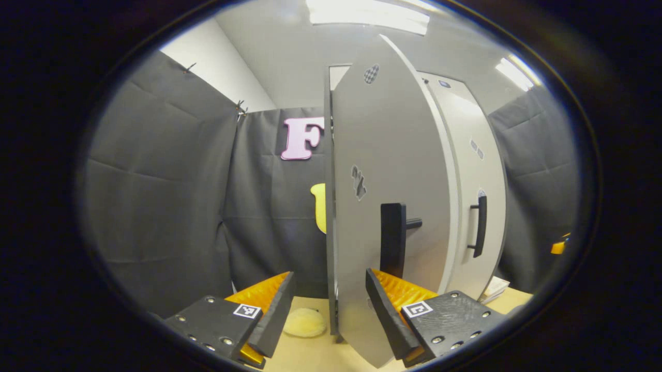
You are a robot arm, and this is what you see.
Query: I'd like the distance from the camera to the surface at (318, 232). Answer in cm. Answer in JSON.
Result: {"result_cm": 84.5}
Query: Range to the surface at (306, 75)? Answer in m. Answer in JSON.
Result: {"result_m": 2.118}
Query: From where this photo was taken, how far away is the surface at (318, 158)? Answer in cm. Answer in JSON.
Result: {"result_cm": 96.5}
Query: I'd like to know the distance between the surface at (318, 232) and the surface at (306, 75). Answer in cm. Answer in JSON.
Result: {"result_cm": 273.3}
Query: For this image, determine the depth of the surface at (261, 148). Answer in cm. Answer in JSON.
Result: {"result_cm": 97.3}
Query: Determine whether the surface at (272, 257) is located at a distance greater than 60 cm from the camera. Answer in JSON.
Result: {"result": true}
